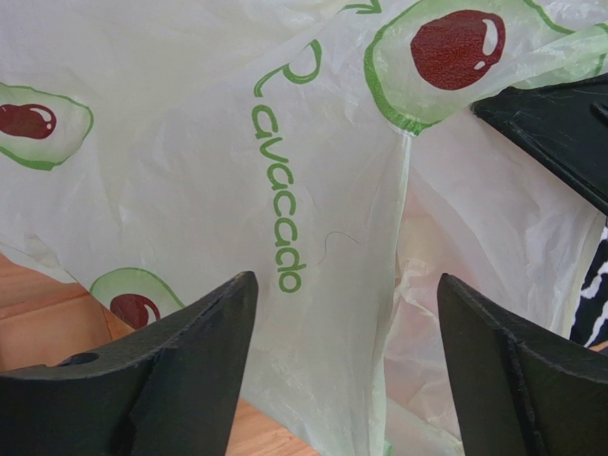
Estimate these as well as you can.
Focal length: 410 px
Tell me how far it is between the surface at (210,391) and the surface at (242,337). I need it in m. approximately 0.028 m
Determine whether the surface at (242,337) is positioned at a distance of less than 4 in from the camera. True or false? false
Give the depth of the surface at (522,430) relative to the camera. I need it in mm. approximately 74 mm
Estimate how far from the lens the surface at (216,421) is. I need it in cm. approximately 11.1 cm
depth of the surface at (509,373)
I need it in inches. approximately 3.2 in
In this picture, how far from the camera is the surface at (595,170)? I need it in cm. approximately 12.8 cm
